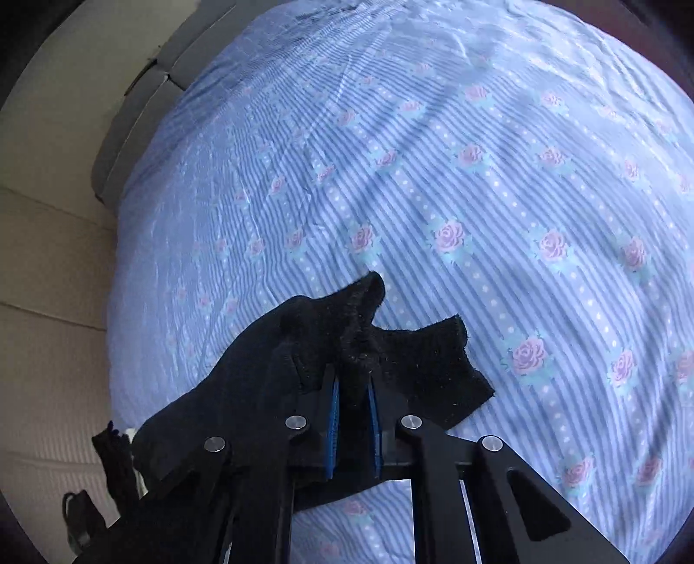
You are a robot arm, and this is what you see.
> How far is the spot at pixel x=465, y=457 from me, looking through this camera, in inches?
That's 2.5 in.
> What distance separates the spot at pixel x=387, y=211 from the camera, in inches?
It's 7.3 in away.
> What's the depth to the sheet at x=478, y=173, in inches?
Approximately 6.1 in.
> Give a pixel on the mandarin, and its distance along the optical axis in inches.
This photo doesn't show any mandarin.
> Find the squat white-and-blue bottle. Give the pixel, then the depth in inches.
No squat white-and-blue bottle in view, so I can't say.
